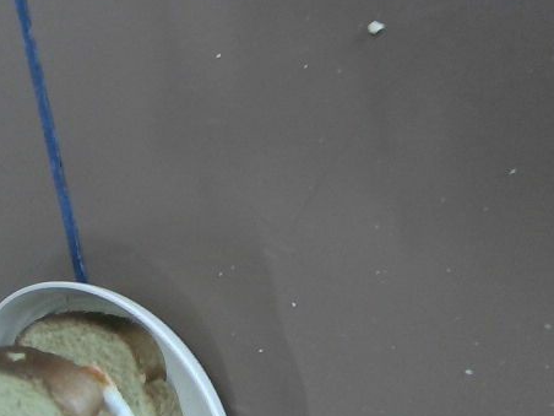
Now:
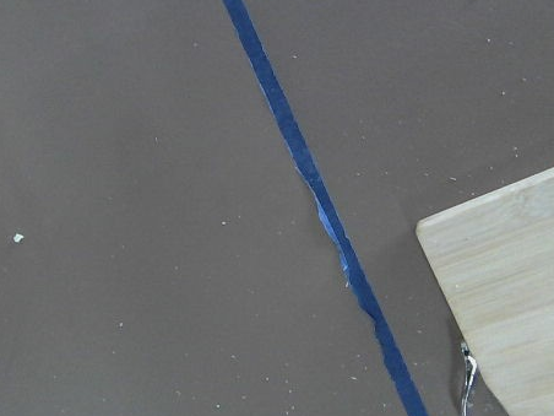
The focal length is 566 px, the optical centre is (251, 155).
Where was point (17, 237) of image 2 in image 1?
[374, 26]
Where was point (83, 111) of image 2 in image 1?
out of view
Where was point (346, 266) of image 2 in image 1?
out of view
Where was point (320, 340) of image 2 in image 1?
out of view
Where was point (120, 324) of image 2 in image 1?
[509, 172]
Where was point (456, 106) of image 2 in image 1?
out of view
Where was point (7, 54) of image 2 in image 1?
out of view
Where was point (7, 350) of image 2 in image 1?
[313, 180]
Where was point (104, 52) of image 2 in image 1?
out of view
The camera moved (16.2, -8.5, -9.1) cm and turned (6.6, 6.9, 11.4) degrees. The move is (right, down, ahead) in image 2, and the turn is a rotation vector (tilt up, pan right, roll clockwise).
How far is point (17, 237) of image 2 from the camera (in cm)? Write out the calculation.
Match in image 1: (374, 26)
Lens distortion: small
Without the rotation = (374, 26) rotated by (-6.6, -6.9, -11.4) degrees = (282, 80)
Disparity in x = 282 - 17 = 265 px
Pixels from centre = 282 - 251 = 31 px
Depth = (focal length × move right - pixels from centre × move ahead) / disparity = (566 × 16.2 - 31 × (-9.1)) / 265 = (9169.2 - (-282.1)) / 265 = 9451.3 / 265 = 35.7 cm
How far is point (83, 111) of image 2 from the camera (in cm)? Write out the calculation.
Match in image 1: out of view, so can't triangulate
Depth by eye ≈ 33.5 cm
